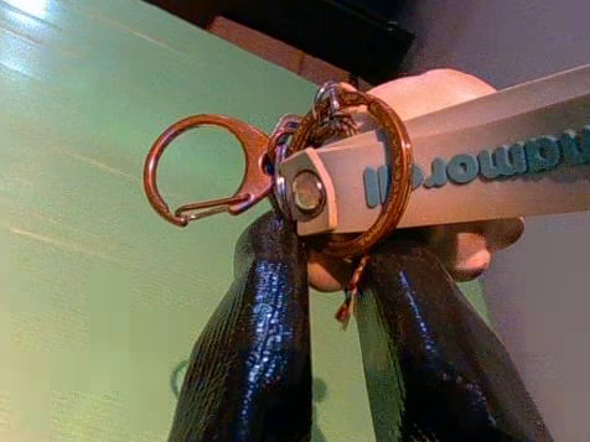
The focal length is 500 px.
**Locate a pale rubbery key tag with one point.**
[536, 164]

